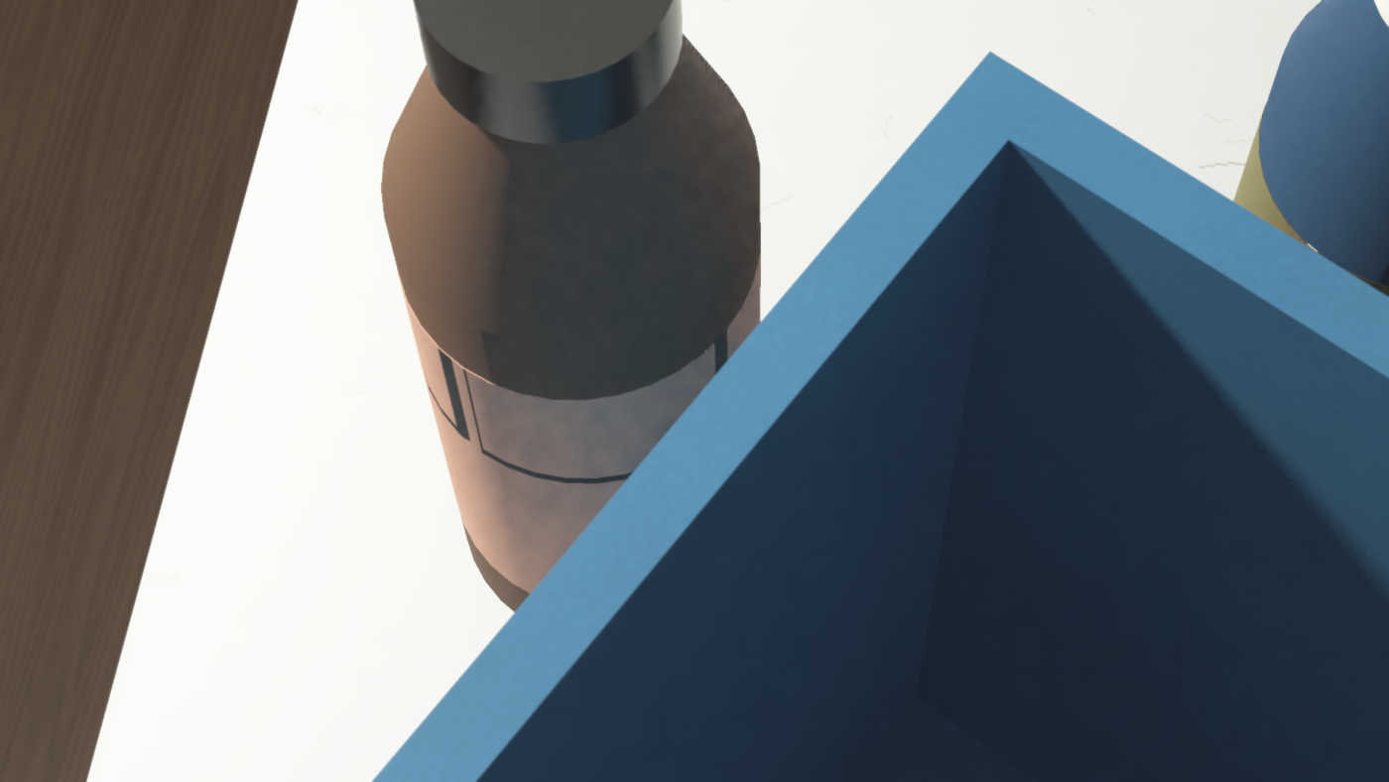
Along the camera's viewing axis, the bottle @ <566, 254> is 31 cm out.
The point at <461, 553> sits 43 cm from the camera.
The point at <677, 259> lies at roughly 32 cm from the camera.
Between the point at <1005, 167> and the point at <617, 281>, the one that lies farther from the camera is the point at <617, 281>.
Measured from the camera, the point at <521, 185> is 31 cm away.
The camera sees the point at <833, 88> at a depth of 46 cm.
